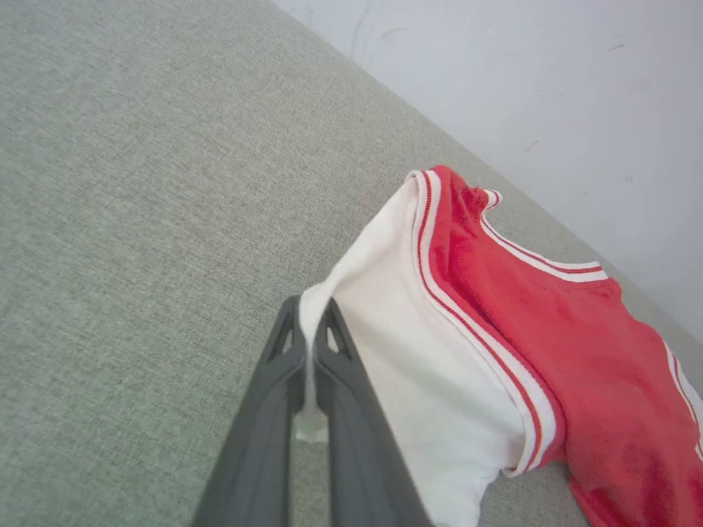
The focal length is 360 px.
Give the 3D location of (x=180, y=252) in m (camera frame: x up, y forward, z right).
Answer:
(0.005, 0.140, -0.069)

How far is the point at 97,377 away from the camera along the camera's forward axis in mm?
108

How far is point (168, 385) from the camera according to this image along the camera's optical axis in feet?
0.38

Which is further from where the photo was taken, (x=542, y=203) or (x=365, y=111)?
(x=542, y=203)

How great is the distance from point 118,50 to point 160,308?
149 millimetres

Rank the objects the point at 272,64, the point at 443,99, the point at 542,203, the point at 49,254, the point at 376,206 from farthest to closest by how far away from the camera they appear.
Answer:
the point at 542,203 → the point at 443,99 → the point at 272,64 → the point at 376,206 → the point at 49,254

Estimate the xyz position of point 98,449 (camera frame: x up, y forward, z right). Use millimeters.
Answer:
(-57, 100, -78)

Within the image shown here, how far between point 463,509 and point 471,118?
0.45 m

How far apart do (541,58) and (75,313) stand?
0.49 metres

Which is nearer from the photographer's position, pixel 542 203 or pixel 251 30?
pixel 251 30

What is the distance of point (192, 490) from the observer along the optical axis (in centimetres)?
10.8

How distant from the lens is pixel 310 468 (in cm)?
12.9

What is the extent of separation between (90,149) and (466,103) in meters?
0.44

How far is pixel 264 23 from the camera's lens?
27.4 cm

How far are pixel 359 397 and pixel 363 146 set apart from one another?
20.5cm

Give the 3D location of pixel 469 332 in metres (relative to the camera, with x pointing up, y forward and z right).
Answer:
(-0.033, 0.172, 0.055)

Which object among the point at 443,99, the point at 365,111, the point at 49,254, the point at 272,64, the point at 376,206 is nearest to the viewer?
the point at 49,254

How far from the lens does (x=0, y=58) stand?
14.4 cm

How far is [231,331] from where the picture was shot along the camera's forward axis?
0.446 feet

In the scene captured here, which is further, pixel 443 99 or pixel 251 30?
pixel 443 99

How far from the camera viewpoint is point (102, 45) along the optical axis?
17.6 centimetres

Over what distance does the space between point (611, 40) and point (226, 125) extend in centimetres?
41.9

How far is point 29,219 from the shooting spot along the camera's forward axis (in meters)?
0.12
